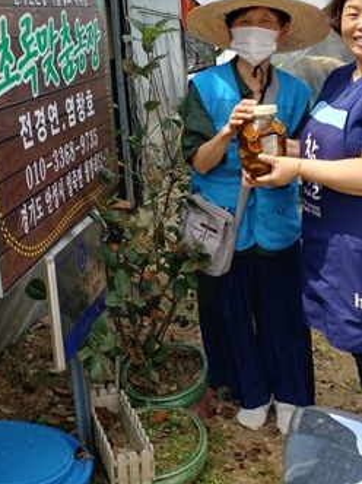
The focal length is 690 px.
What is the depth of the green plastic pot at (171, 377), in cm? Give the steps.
Edges: (120, 375), (207, 375)
Actual size ≈ 38.0 cm
Size in pixels = 207 − 120 = 87 px
Distance = focal length × actual size / size in pixels = 690 × 38.0 / 87 = 301.4 cm
